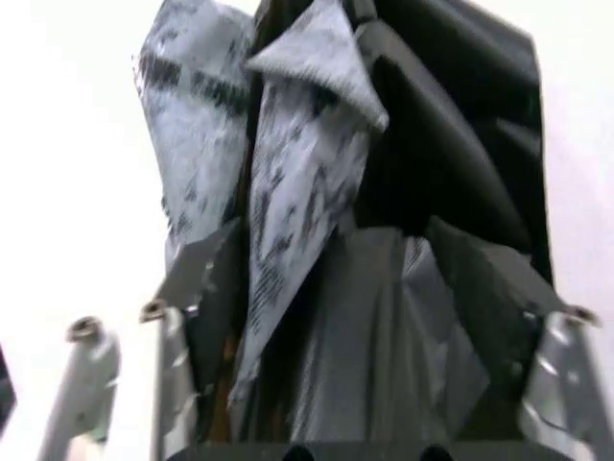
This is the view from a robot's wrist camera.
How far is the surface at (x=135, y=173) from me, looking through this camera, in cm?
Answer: 40.3cm
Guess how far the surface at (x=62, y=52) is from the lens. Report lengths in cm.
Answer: 41.4cm
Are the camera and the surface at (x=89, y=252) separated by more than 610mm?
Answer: nope
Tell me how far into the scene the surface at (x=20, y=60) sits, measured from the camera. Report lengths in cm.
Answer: 44.7cm
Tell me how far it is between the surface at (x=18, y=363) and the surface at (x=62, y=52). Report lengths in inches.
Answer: 19.1in
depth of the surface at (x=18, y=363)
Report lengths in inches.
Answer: 24.1in
